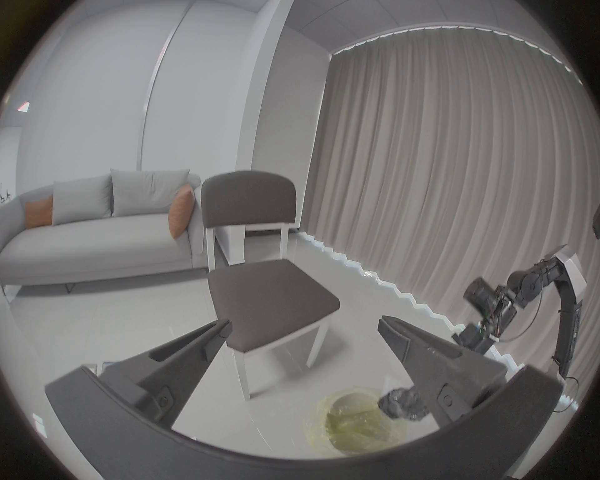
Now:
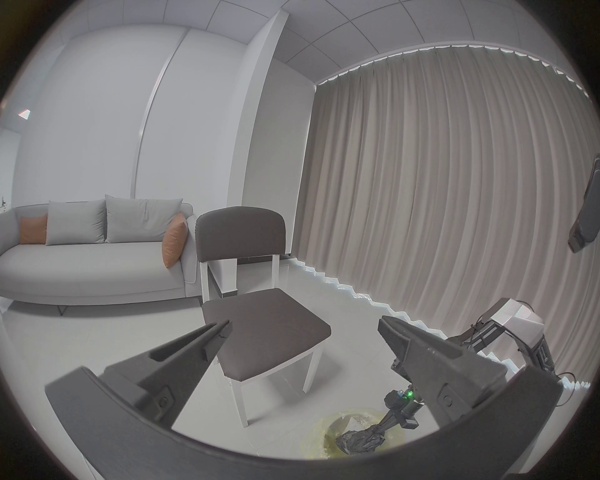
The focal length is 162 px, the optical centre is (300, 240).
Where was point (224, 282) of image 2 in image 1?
[231, 253]
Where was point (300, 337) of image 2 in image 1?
[308, 309]
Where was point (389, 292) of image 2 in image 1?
[397, 272]
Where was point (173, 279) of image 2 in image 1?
[180, 250]
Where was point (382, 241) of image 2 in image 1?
[394, 219]
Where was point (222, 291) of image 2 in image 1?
[229, 262]
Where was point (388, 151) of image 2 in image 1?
[406, 125]
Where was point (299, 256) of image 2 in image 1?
[309, 229]
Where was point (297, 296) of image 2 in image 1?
[305, 270]
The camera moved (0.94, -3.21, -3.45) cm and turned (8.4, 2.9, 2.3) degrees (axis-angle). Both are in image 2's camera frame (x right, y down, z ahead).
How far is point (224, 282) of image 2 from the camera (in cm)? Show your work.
Match in image 1: (231, 253)
Lens distortion: too large to triangulate
Depth ≈ 121.6 cm
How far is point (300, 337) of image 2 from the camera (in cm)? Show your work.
Match in image 1: (308, 309)
Lens distortion: too large to triangulate
Depth ≈ 47.0 cm
